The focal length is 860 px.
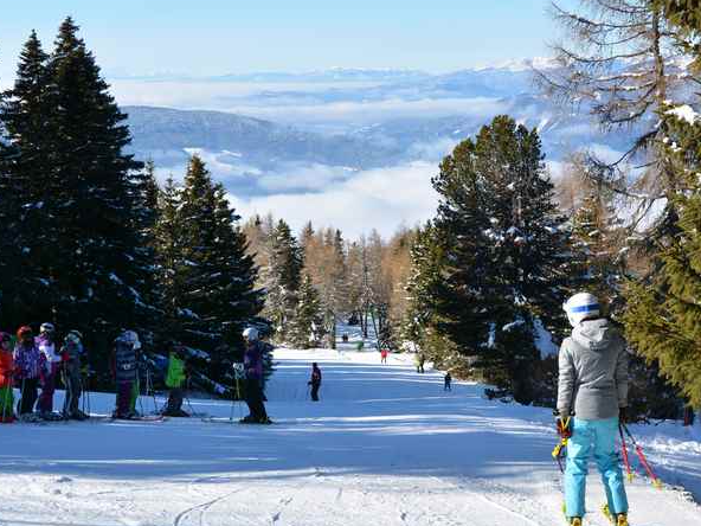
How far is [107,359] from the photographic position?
3175cm

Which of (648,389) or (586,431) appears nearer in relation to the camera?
(586,431)

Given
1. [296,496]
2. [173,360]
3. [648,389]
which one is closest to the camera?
[296,496]

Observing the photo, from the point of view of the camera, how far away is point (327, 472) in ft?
32.7

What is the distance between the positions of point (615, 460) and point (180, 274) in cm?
3495

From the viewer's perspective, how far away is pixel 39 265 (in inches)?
1256

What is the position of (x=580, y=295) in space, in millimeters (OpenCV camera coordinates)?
(1881, 266, 6980)

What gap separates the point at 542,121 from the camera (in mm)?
19134

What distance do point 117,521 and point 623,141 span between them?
47.7ft

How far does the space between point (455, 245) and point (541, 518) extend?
30012 millimetres

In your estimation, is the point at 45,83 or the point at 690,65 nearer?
the point at 690,65

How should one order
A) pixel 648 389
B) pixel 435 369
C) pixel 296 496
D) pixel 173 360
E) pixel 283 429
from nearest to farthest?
pixel 296 496 < pixel 283 429 < pixel 173 360 < pixel 648 389 < pixel 435 369

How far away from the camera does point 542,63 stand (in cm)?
1833

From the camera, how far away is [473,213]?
121ft

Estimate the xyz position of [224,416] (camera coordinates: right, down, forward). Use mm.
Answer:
(-3063, 3732, 21047)

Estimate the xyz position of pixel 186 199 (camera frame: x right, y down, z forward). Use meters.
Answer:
(-7.92, -3.06, 42.09)

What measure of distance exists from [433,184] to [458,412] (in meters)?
22.8

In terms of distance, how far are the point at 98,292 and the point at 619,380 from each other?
27.7 metres

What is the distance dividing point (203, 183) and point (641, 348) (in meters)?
35.0

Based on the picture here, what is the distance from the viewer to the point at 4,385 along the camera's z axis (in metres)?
14.9

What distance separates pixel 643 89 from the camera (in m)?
17.4

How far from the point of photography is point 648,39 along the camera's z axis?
17158mm
